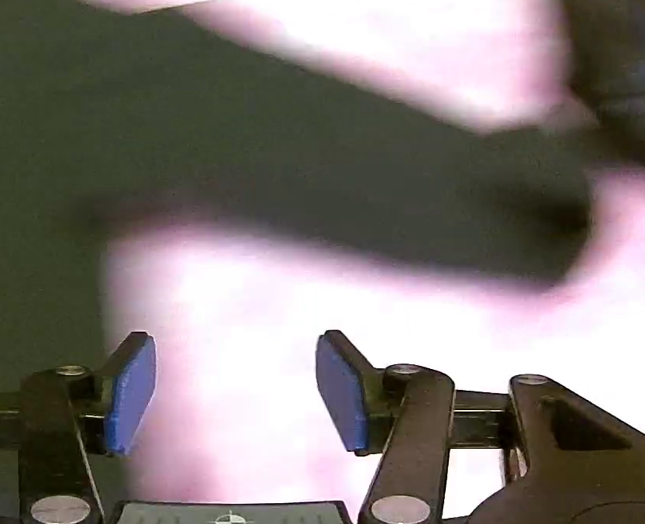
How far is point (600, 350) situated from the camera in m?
0.32

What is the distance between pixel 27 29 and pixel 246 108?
0.14 metres

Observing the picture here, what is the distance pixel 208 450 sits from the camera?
228 mm

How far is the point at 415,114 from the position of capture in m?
0.35

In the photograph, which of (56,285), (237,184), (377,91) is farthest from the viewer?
(377,91)

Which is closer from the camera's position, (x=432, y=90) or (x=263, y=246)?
(x=263, y=246)

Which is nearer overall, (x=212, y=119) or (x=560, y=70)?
(x=212, y=119)

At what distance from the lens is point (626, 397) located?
308mm

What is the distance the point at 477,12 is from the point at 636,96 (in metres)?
0.15

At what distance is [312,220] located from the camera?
28.5 centimetres

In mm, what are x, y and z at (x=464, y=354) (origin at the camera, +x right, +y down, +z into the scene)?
(74, 48, 288)

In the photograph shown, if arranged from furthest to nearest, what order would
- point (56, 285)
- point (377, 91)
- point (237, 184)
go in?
1. point (377, 91)
2. point (237, 184)
3. point (56, 285)

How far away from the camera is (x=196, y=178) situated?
0.27 metres

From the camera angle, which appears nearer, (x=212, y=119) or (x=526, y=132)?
(x=212, y=119)

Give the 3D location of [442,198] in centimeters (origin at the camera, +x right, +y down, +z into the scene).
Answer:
(6.8, -3.5, 32.1)

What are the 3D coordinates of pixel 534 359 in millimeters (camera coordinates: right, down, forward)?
(117, 55, 300)

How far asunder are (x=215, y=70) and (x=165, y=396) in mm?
185

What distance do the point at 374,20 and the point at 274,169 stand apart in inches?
6.93

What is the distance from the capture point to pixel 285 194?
28.3 cm

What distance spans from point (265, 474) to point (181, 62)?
0.735 ft

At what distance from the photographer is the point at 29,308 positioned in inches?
8.49

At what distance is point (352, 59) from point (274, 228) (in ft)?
0.48

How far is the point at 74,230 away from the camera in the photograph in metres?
0.24
